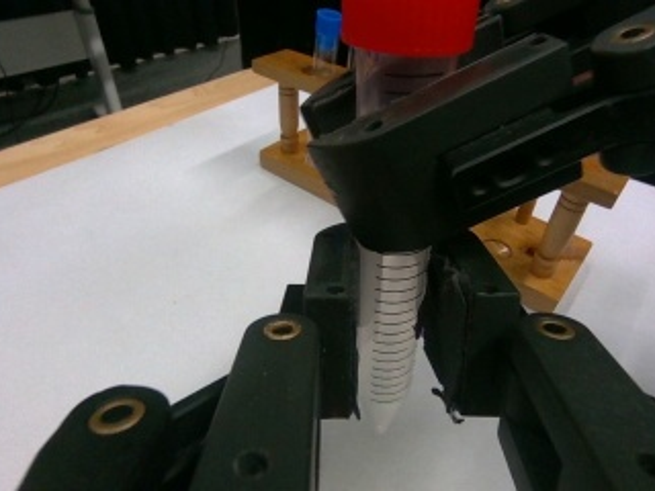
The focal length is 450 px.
pixel [430, 434] or pixel [246, 254] nearer to camera
pixel [430, 434]

What's the distance between pixel [400, 185] and pixel [520, 469]?
0.048 m

Depth reading at pixel [224, 107]?
0.442 m

Which has the lower depth value, pixel [232, 160] or pixel [400, 185]?
pixel [400, 185]

Let me know the depth of pixel [520, 469].
0.066 m

Can you tell how far pixel [645, 260] is from the camera?
0.288 m

